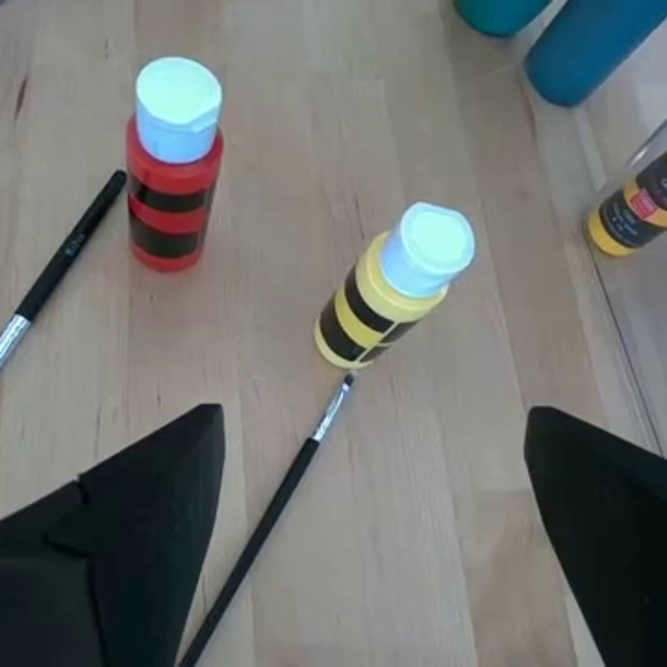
[INFO] L/R of the red striped bottle at (175, 167) w.r.t. gripper: left
[INFO] fingertip move to the thin paintbrush: left 36 mm; down 105 mm; forward 102 mm
[INFO] remaining fingertip advance to the yellow striped bottle at (391, 278): 107 mm
[INFO] the red striped bottle at (175, 167) camera depth: 206 mm
[INFO] gripper-frame up/down to the red striped bottle at (175, 167): up 35 mm
[INFO] L/R of the yellow striped bottle at (391, 278) w.r.t. gripper: right
